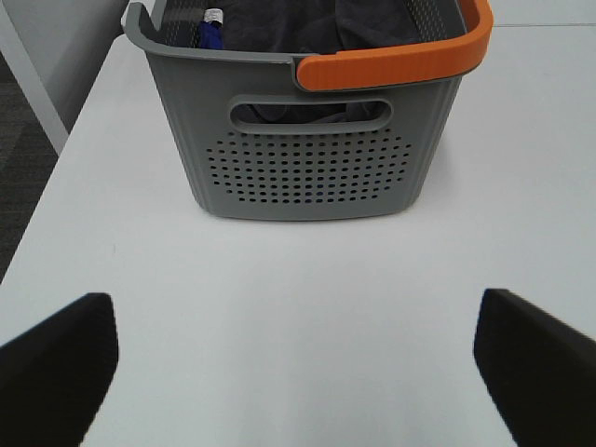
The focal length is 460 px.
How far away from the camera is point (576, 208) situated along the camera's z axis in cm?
46.2

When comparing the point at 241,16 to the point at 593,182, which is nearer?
the point at 593,182

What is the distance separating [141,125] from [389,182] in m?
0.311

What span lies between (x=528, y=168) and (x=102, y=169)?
1.506 ft

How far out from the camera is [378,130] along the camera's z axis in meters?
0.356

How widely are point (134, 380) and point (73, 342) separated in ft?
0.941

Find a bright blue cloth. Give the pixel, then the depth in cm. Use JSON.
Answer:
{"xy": [209, 35], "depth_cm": 53.4}

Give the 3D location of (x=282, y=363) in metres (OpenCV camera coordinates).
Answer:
(-0.011, 0.125, 0.360)

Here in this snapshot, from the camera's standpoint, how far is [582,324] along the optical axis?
0.381 meters

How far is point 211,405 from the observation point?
1.119 ft

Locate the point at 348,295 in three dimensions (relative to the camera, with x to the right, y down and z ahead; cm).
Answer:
(4.6, 8.0, 39.9)

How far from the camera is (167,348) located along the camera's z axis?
1.213 feet

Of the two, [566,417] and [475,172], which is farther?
[475,172]

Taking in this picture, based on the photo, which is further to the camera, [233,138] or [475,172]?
[475,172]

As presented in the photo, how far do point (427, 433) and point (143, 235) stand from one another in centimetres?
29.7

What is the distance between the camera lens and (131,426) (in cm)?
33.3

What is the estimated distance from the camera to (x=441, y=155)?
51.2 cm

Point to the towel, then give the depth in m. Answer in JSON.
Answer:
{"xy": [280, 26], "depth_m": 0.567}

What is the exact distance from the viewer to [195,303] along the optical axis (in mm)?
395
